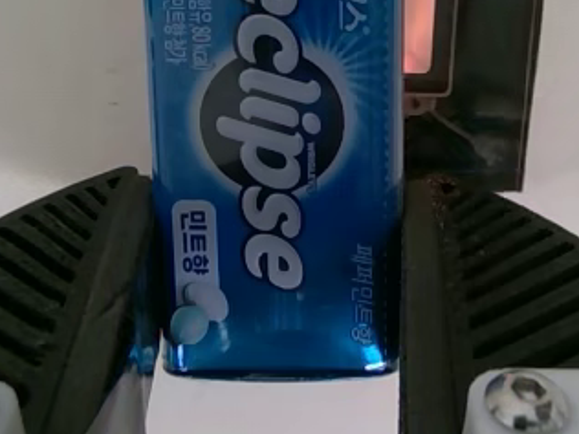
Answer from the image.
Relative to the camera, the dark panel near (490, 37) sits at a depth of 0.129 metres.
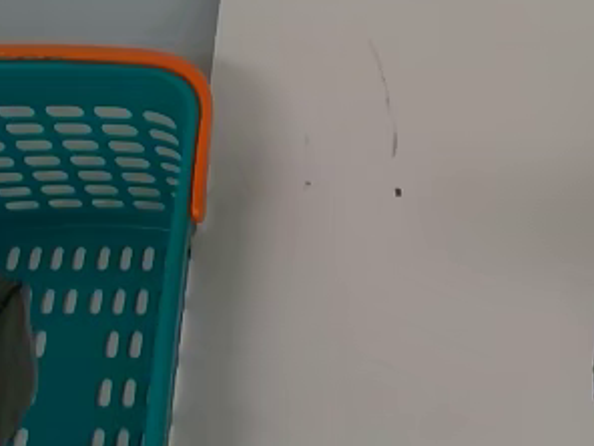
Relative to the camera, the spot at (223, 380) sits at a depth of 0.456 metres.
